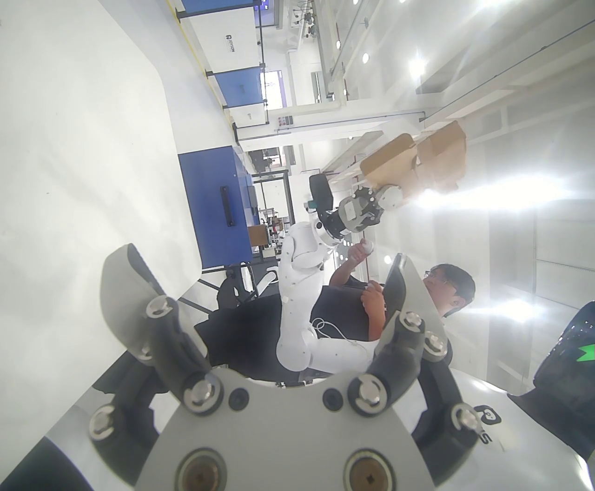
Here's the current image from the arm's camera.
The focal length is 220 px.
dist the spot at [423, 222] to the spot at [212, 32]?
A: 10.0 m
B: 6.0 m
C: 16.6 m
B
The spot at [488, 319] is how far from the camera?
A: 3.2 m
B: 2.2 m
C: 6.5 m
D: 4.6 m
D
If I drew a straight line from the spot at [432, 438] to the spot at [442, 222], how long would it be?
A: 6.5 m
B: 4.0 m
A
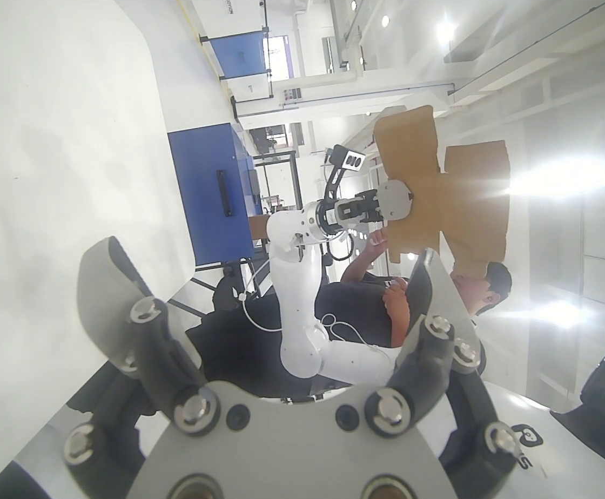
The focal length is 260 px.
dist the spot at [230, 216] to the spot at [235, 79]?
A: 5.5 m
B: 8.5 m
A
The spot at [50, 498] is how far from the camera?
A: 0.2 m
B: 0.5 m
B
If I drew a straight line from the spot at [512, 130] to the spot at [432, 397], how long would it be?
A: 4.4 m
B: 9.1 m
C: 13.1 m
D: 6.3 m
D
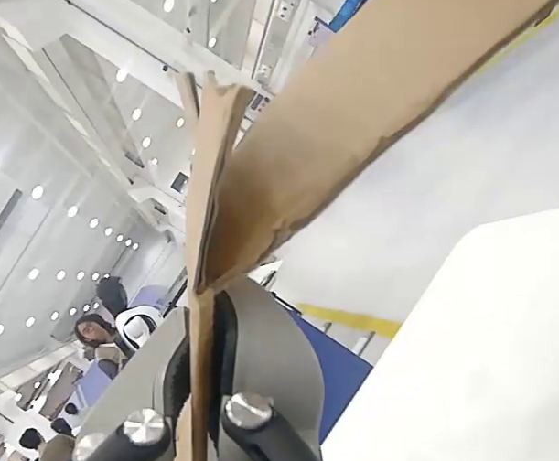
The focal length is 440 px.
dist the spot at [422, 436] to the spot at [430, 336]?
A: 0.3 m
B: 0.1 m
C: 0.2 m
C
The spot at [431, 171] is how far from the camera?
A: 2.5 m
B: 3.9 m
B
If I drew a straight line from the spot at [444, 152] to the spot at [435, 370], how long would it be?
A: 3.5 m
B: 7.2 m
A
